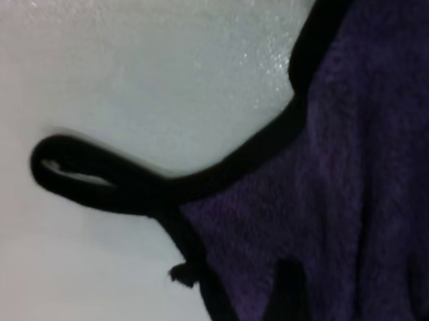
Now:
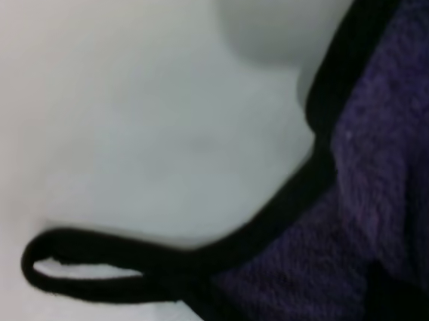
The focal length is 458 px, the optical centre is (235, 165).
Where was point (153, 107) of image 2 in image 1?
out of view
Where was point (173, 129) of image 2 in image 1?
out of view
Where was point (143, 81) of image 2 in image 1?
out of view
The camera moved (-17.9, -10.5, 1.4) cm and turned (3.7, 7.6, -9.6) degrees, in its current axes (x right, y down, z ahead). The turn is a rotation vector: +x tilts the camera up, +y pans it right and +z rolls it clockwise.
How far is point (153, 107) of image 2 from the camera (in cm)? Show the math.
Same point in image 1: out of view, so can't triangulate
Depth by eye ≈ 12.4 cm
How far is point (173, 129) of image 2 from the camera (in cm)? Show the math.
Same point in image 1: out of view, so can't triangulate
Depth by eye ≈ 12.5 cm
